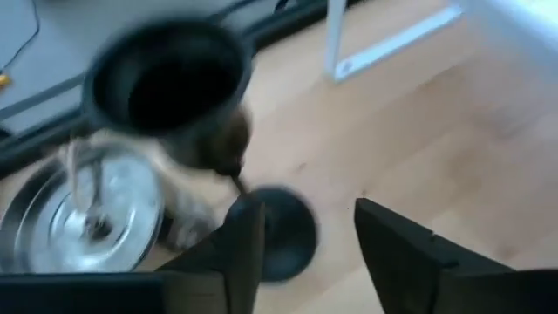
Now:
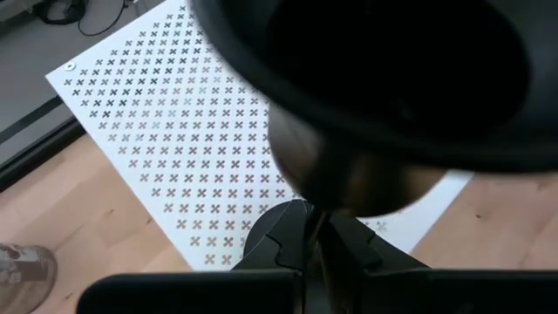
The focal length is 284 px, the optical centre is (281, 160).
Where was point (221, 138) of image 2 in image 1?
out of view
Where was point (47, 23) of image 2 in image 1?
out of view
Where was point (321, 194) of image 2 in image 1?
on the gripper
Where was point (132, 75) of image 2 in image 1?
out of view
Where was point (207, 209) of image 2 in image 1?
out of view
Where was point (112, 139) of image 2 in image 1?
out of view
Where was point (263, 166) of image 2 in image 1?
out of view
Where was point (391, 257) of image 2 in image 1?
on the gripper
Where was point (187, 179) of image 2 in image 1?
out of view
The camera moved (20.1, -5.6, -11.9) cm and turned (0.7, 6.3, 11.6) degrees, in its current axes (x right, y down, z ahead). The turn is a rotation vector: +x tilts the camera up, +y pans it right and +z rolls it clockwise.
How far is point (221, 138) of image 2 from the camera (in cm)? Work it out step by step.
In image 1: out of view, so can't triangulate
Estimated depth ≈ 22.1 cm
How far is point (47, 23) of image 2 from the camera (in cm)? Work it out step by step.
In image 1: out of view, so can't triangulate
Estimated depth ≈ 174.2 cm
